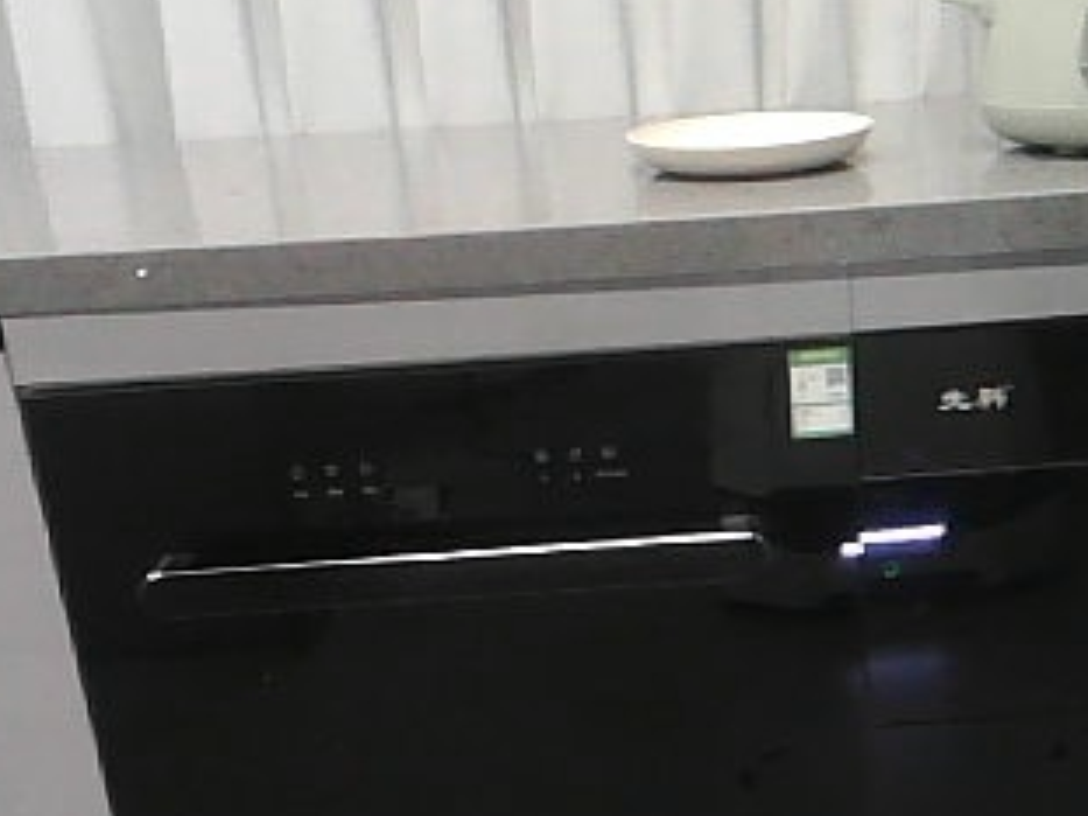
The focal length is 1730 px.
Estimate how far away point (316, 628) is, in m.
1.282
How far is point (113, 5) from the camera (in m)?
1.737
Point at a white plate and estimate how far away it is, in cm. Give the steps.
Position in the image: (795, 148)
Endpoints: (631, 145), (858, 145)
Apparent size = 858 − 631 = 227 px
Physical size ≈ 17.5 cm
Depth = focal length × physical size ÷ apparent size = 1730 × 17.5 ÷ 227 = 133.4 cm
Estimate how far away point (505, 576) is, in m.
1.264
